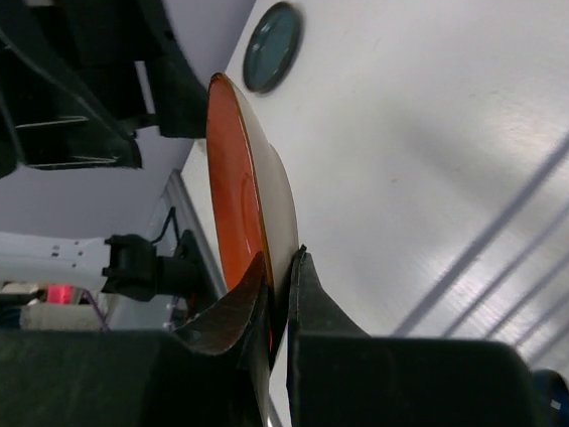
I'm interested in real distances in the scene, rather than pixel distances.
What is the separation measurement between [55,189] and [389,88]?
2.302ft

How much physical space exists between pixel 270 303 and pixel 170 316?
652mm

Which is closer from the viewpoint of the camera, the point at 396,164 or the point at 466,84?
the point at 466,84

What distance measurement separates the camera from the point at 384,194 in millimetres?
374

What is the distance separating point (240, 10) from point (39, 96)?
0.61 m

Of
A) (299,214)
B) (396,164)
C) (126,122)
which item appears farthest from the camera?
(299,214)

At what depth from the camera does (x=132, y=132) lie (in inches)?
11.15

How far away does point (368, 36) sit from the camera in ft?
1.42

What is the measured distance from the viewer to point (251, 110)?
5.56 inches

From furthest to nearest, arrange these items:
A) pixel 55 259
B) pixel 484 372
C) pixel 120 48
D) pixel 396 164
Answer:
pixel 55 259 > pixel 396 164 > pixel 120 48 > pixel 484 372

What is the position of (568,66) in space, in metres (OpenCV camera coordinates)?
(0.194, -0.100, 0.260)

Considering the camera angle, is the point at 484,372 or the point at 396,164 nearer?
the point at 484,372

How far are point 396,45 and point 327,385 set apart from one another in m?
0.42

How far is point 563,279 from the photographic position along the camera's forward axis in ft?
0.79

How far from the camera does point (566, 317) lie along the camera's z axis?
0.24 m

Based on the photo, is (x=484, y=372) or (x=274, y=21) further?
(x=274, y=21)

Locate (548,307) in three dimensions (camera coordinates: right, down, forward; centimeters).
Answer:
(16.8, 6.0, 24.4)

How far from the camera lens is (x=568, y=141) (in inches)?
9.92

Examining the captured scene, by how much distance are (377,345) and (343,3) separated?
53.0 cm

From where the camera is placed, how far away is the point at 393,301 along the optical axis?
343 millimetres

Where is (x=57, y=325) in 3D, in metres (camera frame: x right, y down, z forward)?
(-0.616, 0.305, 1.093)

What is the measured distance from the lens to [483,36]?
0.32 meters

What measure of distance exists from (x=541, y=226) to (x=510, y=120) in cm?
8.4
